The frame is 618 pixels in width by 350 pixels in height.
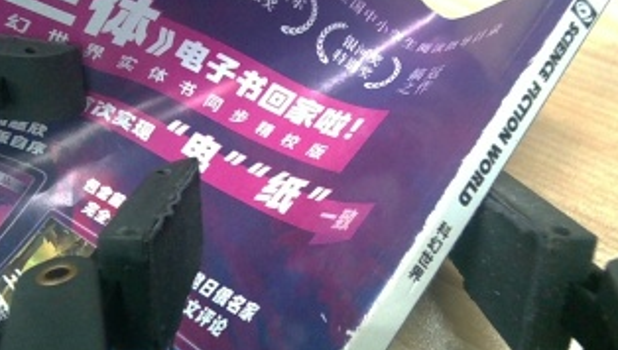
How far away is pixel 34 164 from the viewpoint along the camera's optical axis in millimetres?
131

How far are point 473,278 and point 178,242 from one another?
56 mm

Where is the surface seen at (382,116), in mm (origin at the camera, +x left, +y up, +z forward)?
(-21, 16, 122)

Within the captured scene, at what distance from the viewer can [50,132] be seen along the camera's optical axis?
0.423 feet

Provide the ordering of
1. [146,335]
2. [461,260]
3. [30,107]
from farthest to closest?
1. [30,107]
2. [461,260]
3. [146,335]

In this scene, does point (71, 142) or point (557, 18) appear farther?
point (71, 142)

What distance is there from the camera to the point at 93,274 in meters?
0.058

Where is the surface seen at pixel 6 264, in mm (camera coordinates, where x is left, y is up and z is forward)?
(93, -28, 127)

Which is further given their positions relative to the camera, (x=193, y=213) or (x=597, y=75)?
(x=597, y=75)

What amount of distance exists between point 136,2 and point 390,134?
0.078 meters

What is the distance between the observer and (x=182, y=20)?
0.394 ft

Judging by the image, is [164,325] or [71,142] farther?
[71,142]

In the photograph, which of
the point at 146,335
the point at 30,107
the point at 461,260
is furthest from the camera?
the point at 30,107

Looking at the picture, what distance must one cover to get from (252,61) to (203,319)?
7.7 cm

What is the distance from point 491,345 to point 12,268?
135mm

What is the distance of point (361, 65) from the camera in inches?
5.30

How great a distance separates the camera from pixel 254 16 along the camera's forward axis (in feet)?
0.411

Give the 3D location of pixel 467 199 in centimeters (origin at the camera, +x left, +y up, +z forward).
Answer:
(-2.7, -0.4, 7.4)

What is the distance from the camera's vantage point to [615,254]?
0.107 m

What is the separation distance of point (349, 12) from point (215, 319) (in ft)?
0.316

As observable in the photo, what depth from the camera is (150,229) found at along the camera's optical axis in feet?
0.205

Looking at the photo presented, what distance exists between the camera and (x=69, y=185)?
132 mm
